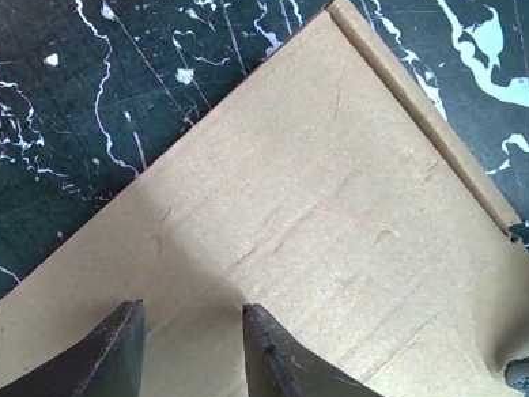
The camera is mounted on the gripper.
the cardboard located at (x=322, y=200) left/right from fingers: Right by 3.7cm.
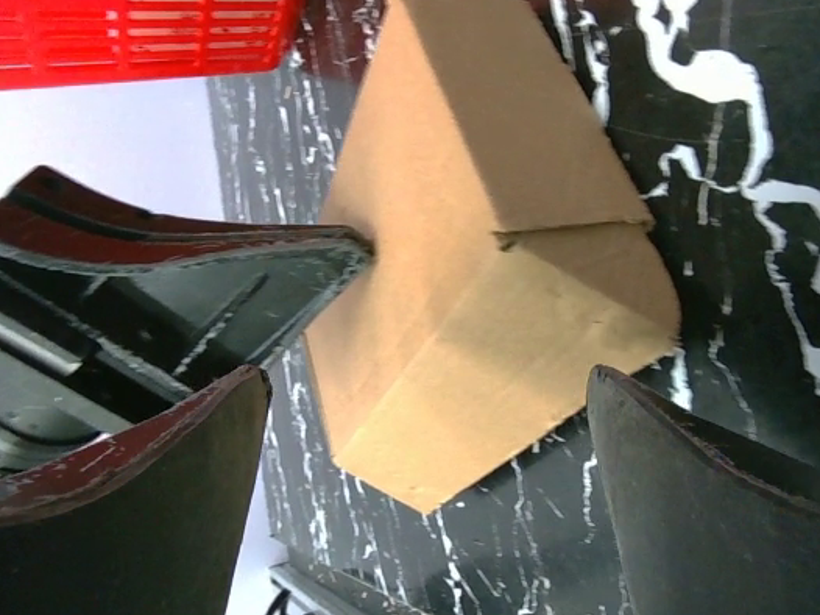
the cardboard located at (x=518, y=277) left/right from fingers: Right by 2.1cm.
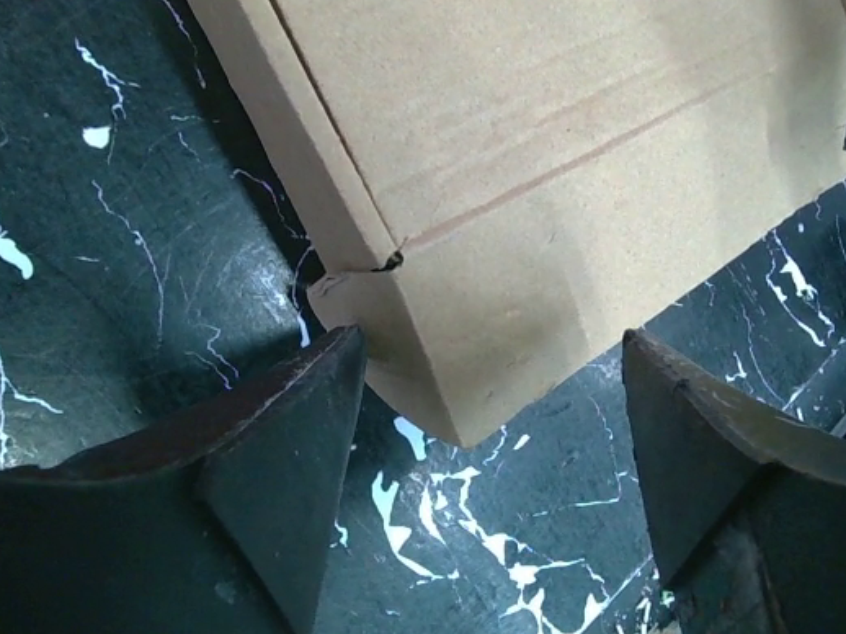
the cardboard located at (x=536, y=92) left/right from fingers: Right by 1.1cm.
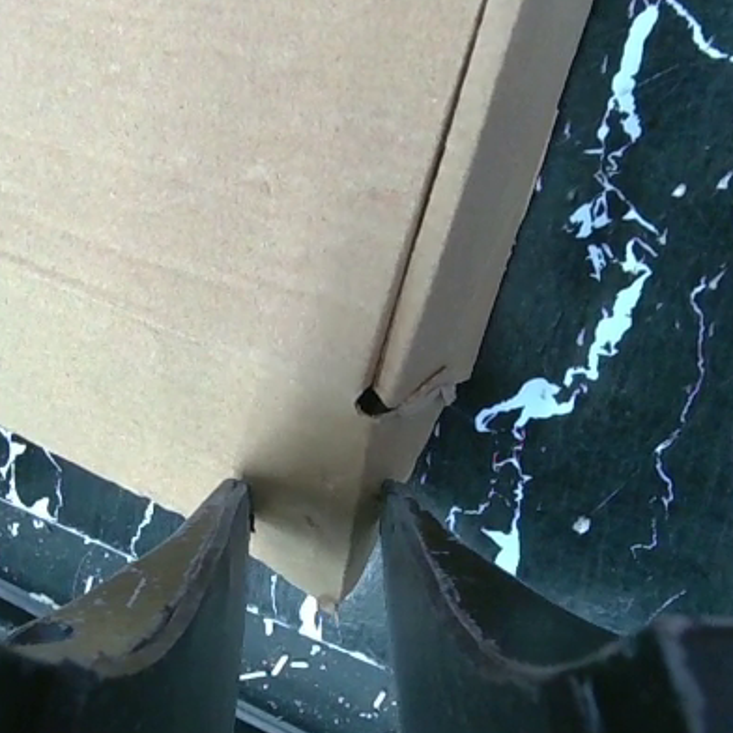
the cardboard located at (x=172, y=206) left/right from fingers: Left by 2.7cm.
